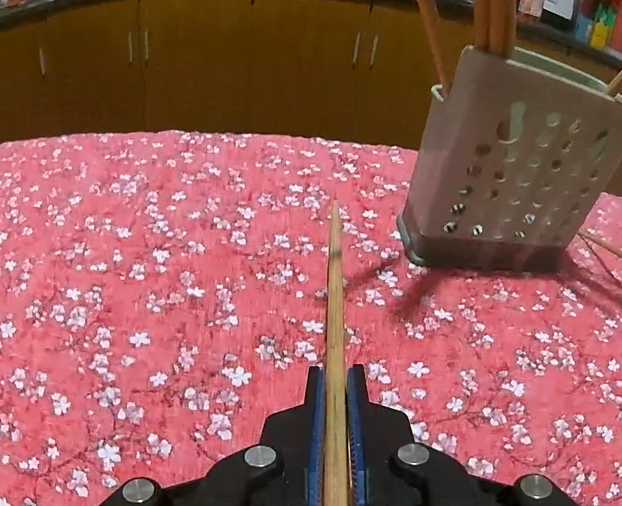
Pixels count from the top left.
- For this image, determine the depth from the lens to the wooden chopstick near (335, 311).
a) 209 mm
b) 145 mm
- b)
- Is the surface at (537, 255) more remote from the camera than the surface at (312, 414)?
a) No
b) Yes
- b)
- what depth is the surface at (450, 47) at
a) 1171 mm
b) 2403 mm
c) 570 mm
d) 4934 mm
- a)
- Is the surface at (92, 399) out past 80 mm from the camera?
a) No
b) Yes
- b)
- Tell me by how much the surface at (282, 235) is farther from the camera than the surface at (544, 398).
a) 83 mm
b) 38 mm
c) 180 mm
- a)
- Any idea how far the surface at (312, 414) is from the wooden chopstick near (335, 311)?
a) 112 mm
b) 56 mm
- b)
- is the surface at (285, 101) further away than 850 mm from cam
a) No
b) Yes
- b)
